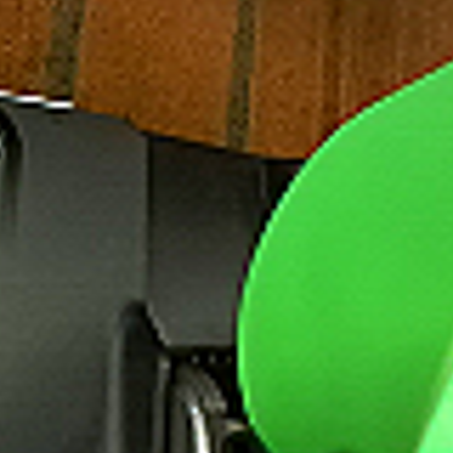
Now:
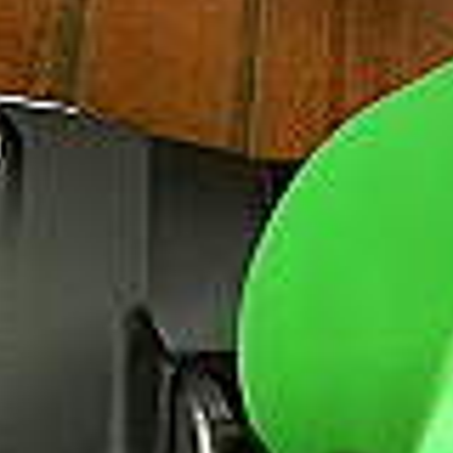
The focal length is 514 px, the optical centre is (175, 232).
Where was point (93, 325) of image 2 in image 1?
[90, 319]
